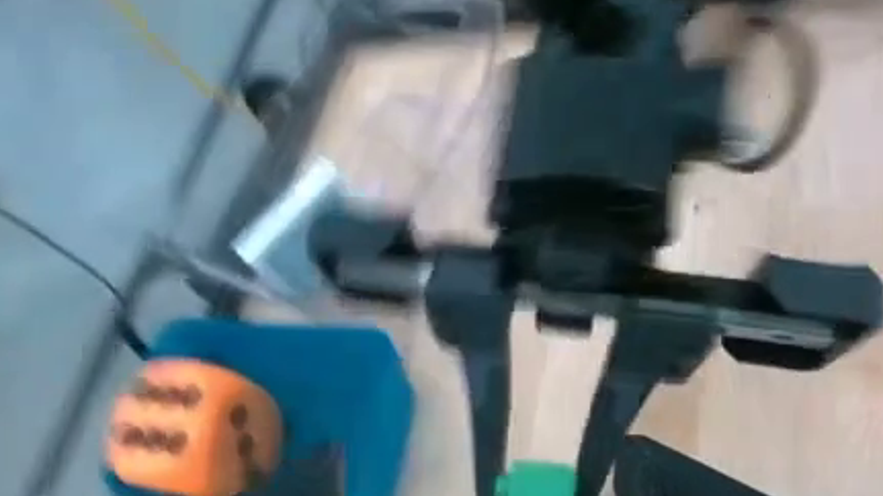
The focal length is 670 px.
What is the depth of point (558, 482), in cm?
20.5
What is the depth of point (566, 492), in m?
0.205
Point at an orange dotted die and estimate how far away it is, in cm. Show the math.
Location: (193, 445)
Opposite edges: (112, 413), (279, 447)
Size in pixels = sqrt((279 - 112)^2 + (447 - 413)^2) = 170 px
Actual size ≈ 10.7 cm
Distance = focal length * actual size / size in pixels = 670 * 10.7 / 170 = 42.2 cm
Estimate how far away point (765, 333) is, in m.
0.214
